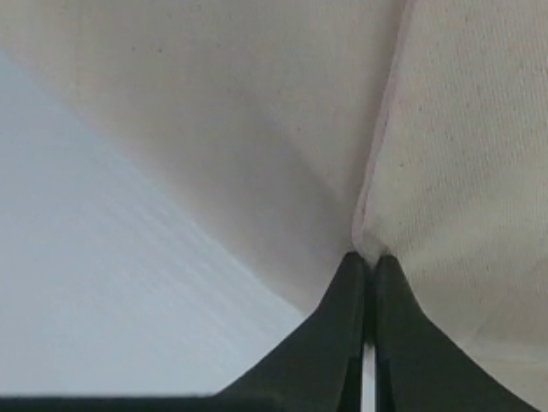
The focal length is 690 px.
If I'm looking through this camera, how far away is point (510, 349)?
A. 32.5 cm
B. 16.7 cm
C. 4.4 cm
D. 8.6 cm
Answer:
B
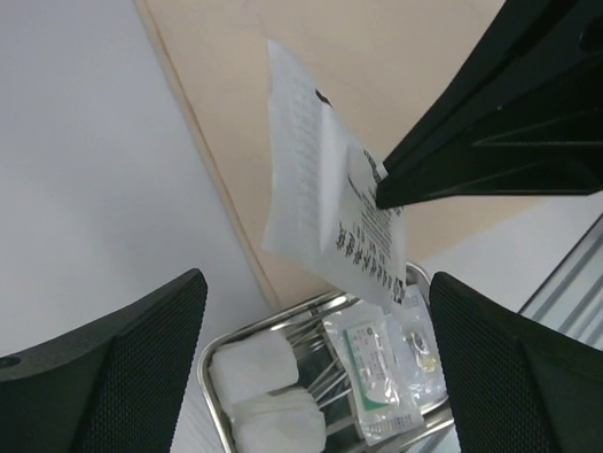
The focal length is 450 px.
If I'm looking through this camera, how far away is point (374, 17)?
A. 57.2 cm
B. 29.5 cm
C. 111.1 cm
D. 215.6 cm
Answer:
A
